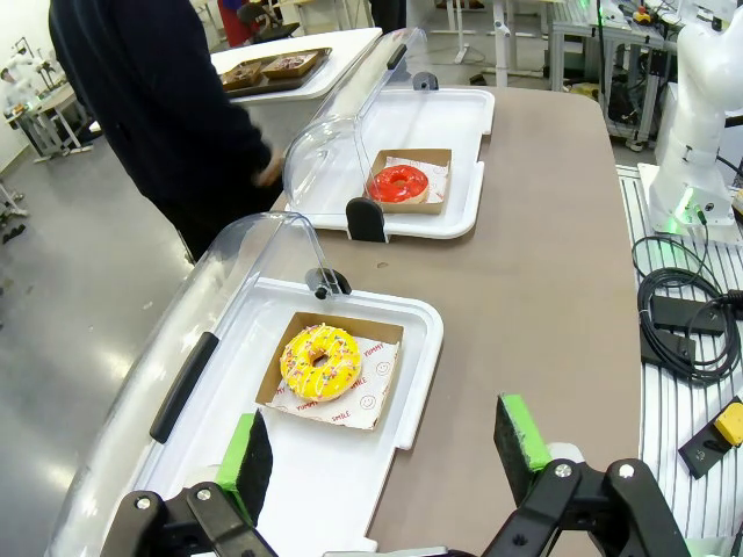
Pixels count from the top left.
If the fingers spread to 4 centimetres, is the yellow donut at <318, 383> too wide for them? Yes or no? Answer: Yes
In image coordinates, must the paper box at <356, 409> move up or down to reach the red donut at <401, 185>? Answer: Up
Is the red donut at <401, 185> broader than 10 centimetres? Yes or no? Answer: No
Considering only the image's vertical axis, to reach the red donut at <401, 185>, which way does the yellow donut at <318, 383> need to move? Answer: Up
